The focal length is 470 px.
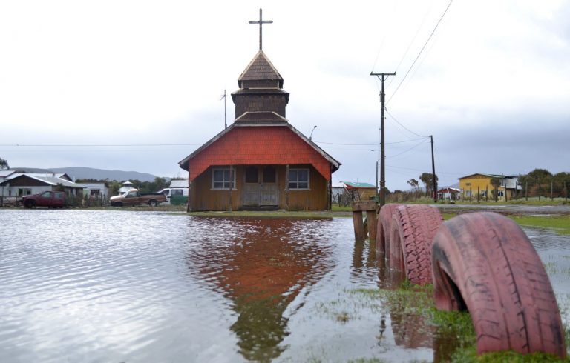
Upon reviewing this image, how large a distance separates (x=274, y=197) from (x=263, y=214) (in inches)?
191

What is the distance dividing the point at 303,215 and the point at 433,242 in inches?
761

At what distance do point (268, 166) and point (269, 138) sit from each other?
224 cm

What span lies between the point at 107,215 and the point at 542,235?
20.1 m

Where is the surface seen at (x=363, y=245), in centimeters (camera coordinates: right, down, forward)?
(179, 147, 1083)

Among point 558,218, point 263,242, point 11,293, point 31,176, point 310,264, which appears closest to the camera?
point 11,293

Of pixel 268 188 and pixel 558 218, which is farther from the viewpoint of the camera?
pixel 268 188

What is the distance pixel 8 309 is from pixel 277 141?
78.0 feet

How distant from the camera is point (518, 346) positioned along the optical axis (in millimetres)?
3047

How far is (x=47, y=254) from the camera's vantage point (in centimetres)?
921

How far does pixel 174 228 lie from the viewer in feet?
50.8

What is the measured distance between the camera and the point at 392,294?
546 centimetres

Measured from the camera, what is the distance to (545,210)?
88.0ft

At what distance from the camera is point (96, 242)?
11.4m

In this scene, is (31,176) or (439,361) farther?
(31,176)

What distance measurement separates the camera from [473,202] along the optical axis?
50281mm

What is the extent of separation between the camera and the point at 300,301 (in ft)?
17.3

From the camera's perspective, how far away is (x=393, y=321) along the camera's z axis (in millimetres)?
4391

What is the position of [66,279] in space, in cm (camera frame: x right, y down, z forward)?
(-307, 138, 664)

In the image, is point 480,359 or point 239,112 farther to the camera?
point 239,112

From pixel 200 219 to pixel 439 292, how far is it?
1691 cm

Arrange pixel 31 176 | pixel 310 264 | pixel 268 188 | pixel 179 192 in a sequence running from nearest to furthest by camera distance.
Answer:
pixel 310 264
pixel 268 188
pixel 179 192
pixel 31 176

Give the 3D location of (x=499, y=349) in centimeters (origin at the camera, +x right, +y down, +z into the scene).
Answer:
(141, 110, 310)
